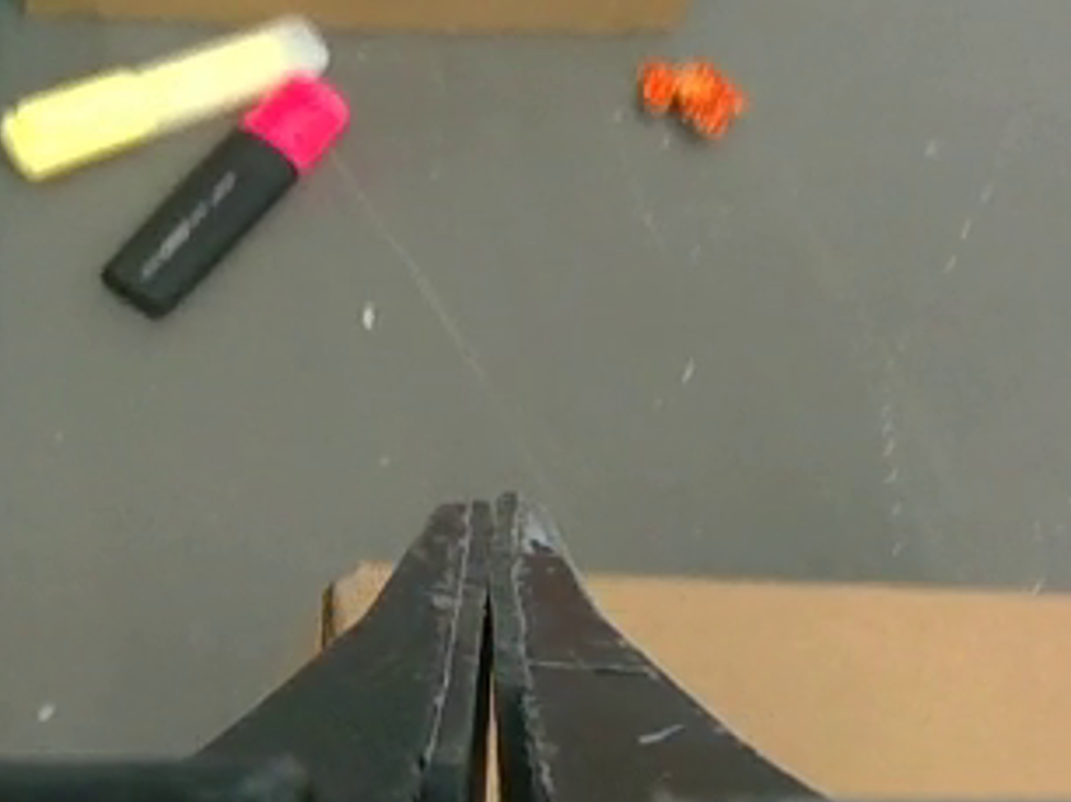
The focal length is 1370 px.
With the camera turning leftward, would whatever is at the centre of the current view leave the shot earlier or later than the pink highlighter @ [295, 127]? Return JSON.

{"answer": "earlier"}

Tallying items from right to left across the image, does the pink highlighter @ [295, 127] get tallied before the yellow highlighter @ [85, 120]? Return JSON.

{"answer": "yes"}

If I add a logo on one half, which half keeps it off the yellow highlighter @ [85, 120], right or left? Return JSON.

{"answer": "right"}

